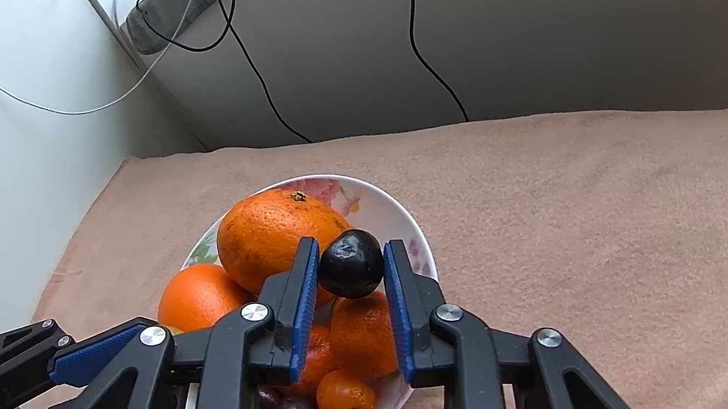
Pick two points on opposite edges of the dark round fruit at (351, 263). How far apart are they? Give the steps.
Real size: about 2.5 cm
Edge pixels: (347, 297), (356, 229)
Apparent size = sqrt((356 - 347)^2 + (297 - 229)^2) = 69 px
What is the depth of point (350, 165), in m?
0.261
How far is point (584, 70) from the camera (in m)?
0.293
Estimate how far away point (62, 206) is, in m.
0.383
